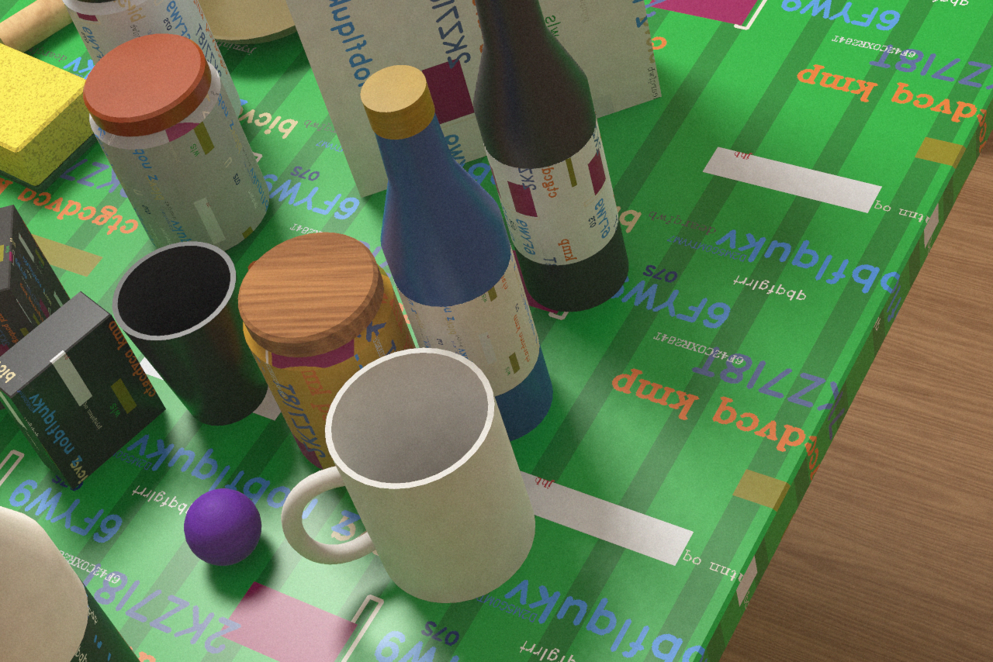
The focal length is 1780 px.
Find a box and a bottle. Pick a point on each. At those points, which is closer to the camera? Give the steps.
Box: pixel (77, 389), depth ≈ 95.1 cm
Bottle: pixel (453, 251), depth ≈ 83.5 cm
Compare the depths: 83.5 < 95.1
Answer: bottle
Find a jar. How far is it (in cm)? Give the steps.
Location: (318, 326)
Edge pixels: (263, 376), (400, 309)
Apparent size = √((400 − 263)² + (376 − 309)²) = 153 px
True size ≈ 7.7 cm
Depth = focal length × true size ÷ apparent size = 1780 × 7.7 ÷ 153 = 89.6 cm
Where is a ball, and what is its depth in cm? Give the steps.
Location: (223, 527)
Edge pixels: (184, 527), (261, 527)
Apparent size = 261 − 184 = 77 px
True size ≈ 3.9 cm
Depth = focal length × true size ÷ apparent size = 1780 × 3.9 ÷ 77 = 90.2 cm
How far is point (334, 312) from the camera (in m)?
0.868
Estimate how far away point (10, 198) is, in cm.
115.0
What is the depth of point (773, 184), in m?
1.022
